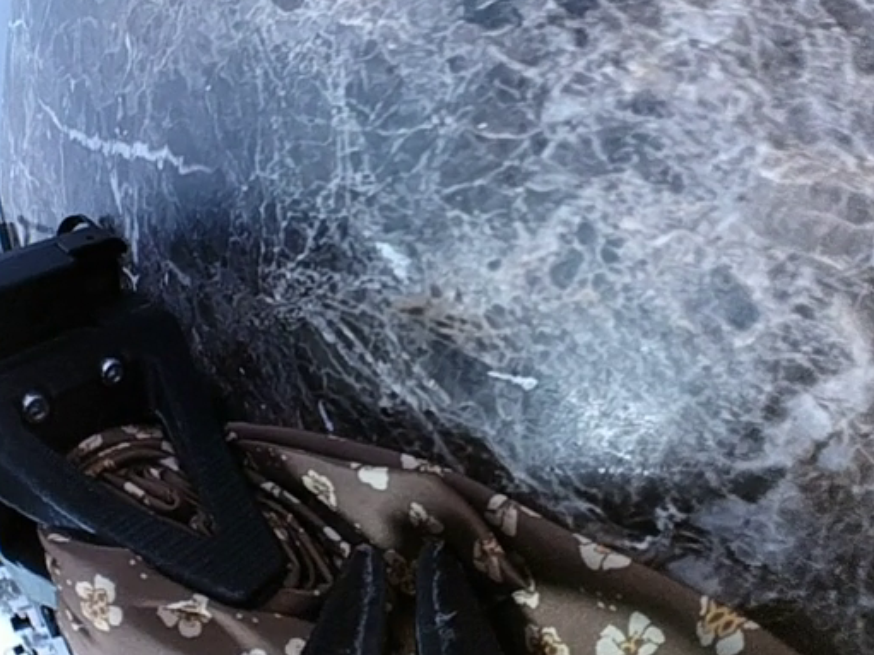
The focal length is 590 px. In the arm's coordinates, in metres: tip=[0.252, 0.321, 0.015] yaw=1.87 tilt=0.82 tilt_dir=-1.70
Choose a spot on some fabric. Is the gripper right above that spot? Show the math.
Fabric: at (596, 618)
Where the gripper would land: (401, 570)
Offset right in the picture ~ 0.036 m
Offset up in the picture ~ 0.005 m, ignoring height (the point only appears below the landing spot because of the viewpoint)
Picture right, in the arm's axes = (cos(yaw), sin(yaw)) = (cos(1.87), sin(1.87)) = (-0.295, 0.956)
Picture up, in the arm's axes = (-sin(yaw), cos(yaw)) = (-0.956, -0.295)
Move = offset right * picture right + offset up * picture up = 0.036 * (-0.295, 0.956) + 0.005 * (-0.956, -0.295) = (-0.015, 0.033) m
Target = tip + move = (0.252, 0.321) + (-0.015, 0.033) = (0.237, 0.354) m
Length of the move = sqrt((-0.015)**2 + 0.033**2) = 0.036 m
Lined up (within 0.02 m)? 0.036 >= 0.02, so no
